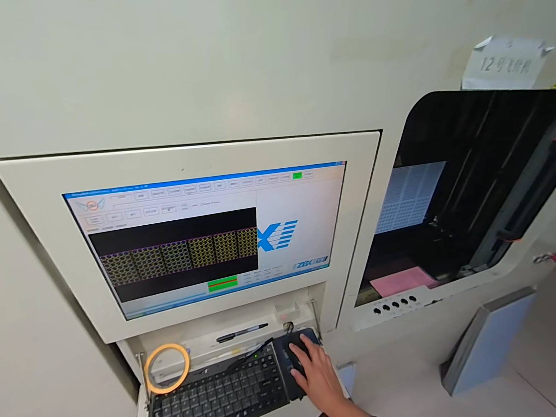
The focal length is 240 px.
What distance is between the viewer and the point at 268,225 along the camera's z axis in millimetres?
429

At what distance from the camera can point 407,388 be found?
1.447 m

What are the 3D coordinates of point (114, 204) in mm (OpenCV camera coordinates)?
(-220, -6, 317)

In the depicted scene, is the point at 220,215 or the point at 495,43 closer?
the point at 495,43

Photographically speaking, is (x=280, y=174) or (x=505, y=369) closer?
(x=280, y=174)

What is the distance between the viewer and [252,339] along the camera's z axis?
0.627 metres

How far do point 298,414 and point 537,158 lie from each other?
1.008 metres

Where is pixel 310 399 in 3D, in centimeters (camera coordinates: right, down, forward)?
(7.2, 42.3, 52.2)

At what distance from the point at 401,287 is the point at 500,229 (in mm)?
433

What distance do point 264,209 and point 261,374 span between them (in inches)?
17.23

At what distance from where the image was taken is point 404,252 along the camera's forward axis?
129.1cm

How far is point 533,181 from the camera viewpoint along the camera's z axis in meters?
0.770

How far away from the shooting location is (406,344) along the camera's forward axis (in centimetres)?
140.8

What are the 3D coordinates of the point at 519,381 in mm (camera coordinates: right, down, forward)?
(1326, 947, 1291)

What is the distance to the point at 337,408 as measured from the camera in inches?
19.07

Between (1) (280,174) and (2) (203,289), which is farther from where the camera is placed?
(2) (203,289)

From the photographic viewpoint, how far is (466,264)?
1.031m

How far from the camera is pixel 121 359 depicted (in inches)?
19.57

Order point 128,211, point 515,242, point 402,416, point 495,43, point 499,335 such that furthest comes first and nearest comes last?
1. point 402,416
2. point 499,335
3. point 515,242
4. point 495,43
5. point 128,211

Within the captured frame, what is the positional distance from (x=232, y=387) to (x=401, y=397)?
4.849ft

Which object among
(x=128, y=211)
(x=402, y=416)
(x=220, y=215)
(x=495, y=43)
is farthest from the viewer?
(x=402, y=416)

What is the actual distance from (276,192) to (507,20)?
457 mm

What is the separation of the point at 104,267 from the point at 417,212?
48.80 inches
